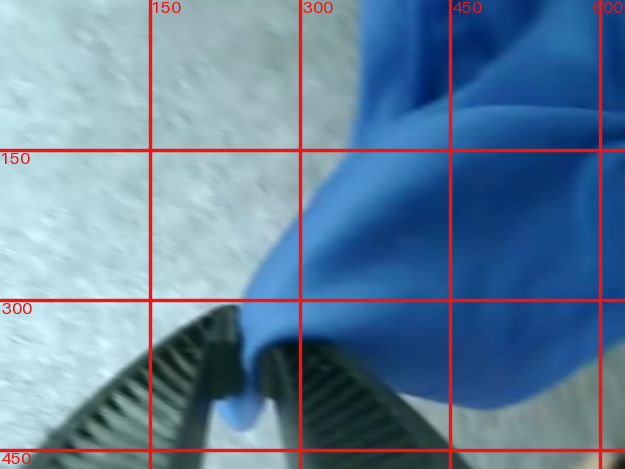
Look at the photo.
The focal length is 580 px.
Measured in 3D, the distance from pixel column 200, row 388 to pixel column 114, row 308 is 8 in.
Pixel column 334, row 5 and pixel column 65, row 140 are 6 in apart.
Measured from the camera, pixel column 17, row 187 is 12 in away.
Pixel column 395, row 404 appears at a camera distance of 4 in.
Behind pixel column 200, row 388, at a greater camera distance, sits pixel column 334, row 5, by 5 in.
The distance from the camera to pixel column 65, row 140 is 11 in.
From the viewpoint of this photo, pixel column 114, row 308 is 11 in away.
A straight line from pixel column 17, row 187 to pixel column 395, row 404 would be 10 in long.
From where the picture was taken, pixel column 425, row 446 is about 3 in away.
